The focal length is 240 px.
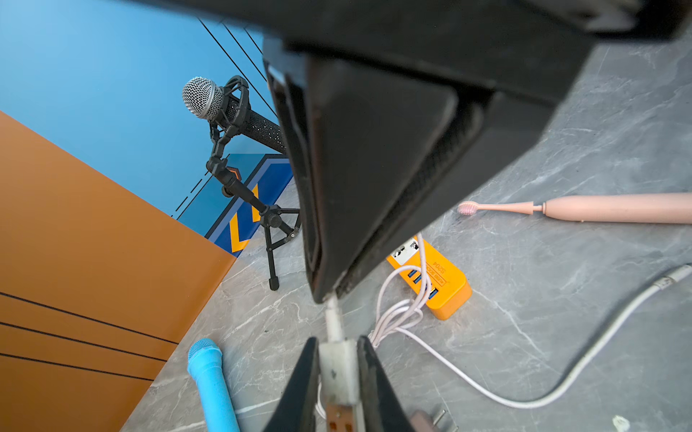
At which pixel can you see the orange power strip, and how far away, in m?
(442, 276), 0.256 m

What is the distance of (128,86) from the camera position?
420mm

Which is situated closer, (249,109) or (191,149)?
(249,109)

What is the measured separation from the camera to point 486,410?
0.207 m

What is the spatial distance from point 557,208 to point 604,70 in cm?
22.6

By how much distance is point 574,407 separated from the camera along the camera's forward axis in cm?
18.3

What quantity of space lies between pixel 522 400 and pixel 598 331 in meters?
0.081

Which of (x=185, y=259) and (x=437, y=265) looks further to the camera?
(x=185, y=259)

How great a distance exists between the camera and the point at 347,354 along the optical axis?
0.267ft

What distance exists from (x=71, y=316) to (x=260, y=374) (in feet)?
1.122

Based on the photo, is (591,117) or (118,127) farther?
(118,127)

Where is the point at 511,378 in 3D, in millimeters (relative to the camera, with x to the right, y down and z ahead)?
(149, 136, 209)

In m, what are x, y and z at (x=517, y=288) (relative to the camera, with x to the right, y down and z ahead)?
(0.178, 0.072, 0.242)

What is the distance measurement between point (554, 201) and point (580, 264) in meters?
0.060

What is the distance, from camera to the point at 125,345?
0.460 metres

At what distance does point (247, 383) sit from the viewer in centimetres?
35.2

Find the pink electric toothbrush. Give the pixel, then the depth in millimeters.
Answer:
(599,207), 226 millimeters

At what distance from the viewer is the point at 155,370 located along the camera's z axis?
1.642 ft

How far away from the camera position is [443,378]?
9.20 inches

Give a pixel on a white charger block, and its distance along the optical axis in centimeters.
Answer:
[337, 369], 8.0 centimeters
